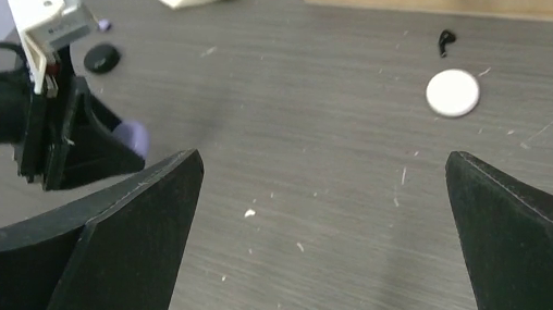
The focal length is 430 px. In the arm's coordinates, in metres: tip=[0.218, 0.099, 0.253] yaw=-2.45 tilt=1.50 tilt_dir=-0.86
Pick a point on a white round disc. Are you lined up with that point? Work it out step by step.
White round disc: at (454, 89)
Where the gripper would land if lowered straight down: (405, 301)
Error right in the picture ≈ 0.067 m
Error up in the picture ≈ 0.182 m
Picture right, in the arm's axes = (cos(yaw), sin(yaw)) = (cos(-2.45), sin(-2.45)) = (-0.770, -0.638)
Picture up, in the arm's axes = (-sin(yaw), cos(yaw)) = (0.638, -0.770)
Move = error right · picture right + error up · picture up = 0.067 · (-0.770, -0.638) + 0.182 · (0.638, -0.770) = (0.065, -0.183) m
Goal = tip + move = (0.218, 0.099) + (0.065, -0.183) = (0.283, -0.084) m
Length of the move = √(0.065² + (-0.183)²) = 0.194 m
Lined up (within 0.02 m)? 0.194 ≥ 0.02, so no
